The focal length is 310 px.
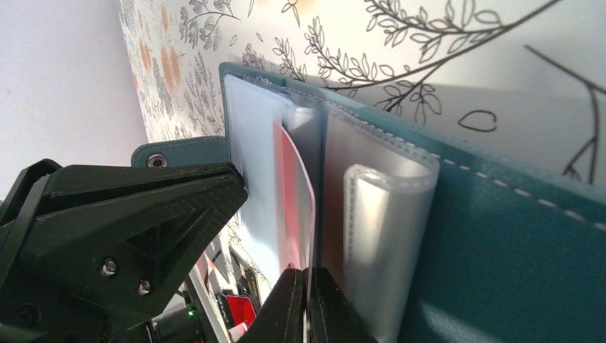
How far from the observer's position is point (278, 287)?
0.253 feet

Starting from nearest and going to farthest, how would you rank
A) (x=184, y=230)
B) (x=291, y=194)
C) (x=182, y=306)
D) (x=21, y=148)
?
(x=291, y=194) < (x=184, y=230) < (x=182, y=306) < (x=21, y=148)

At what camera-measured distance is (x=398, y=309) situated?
8.4cm

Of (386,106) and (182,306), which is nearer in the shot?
(386,106)

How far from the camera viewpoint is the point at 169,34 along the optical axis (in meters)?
0.243

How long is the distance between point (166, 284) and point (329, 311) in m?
0.108

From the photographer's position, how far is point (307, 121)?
9.5cm

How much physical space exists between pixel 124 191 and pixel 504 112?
0.140 meters

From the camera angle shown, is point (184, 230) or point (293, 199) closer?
point (293, 199)

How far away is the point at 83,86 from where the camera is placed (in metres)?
0.558

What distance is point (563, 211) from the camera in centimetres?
4.7

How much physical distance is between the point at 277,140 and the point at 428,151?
2.29 inches

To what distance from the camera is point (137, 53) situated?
1.449 ft

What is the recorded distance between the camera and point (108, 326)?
139 mm

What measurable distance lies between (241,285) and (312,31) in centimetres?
20.3

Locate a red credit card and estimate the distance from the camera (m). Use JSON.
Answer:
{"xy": [291, 178], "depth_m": 0.109}

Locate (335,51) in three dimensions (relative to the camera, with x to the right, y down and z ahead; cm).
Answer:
(0.9, -3.3, 8.4)

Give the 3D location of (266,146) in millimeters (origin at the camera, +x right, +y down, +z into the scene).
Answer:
(-15, -11, 120)
